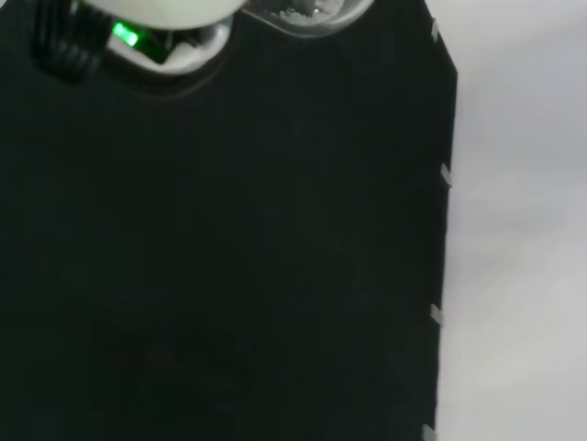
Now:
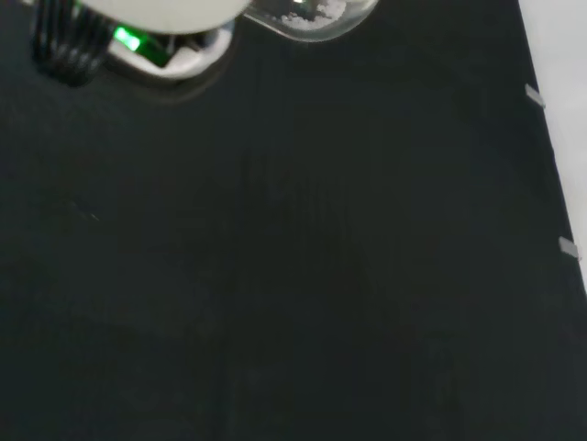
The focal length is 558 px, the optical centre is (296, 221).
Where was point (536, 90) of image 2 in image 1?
[448, 170]
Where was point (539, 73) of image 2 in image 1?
[455, 154]
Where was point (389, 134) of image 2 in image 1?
[331, 175]
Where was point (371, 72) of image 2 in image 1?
[333, 114]
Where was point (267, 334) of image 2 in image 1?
[190, 329]
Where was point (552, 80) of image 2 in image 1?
[464, 168]
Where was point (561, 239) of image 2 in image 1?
[433, 305]
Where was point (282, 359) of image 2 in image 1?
[196, 355]
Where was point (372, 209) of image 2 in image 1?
[302, 238]
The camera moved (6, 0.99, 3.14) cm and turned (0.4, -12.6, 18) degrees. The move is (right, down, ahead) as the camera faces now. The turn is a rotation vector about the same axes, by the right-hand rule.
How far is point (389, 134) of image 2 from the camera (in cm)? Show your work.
Match in image 1: (331, 175)
Lens distortion: small
Without the rotation = (331, 175) rotated by (-0.4, 12.6, -18) degrees = (440, 149)
Shift in x = 440 − 389 = 51 px
Pixels from centre = 440 − 296 = 144 px
Depth = (focal length × move right − pixels from centre × move ahead) / shift = (558 × 6 − 144 × 3.14) / 51 = (3348 − 452.16) / 51 = 2895.84 / 51 = 56.8 cm
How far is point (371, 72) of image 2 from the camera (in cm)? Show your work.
Match in image 1: (333, 114)
Lens distortion: small
Without the rotation = (333, 114) rotated by (-0.4, 12.6, -18) degrees = (422, 89)
Shift in x = 422 − 371 = 51 px
Pixels from centre = 422 − 296 = 126 px
Depth = (focal length × move right − pixels from centre × move ahead) / shift = (558 × 6 − 126 × 3.14) / 51 = (3348 − 395.64) / 51 = 2952.36 / 51 = 57.9 cm
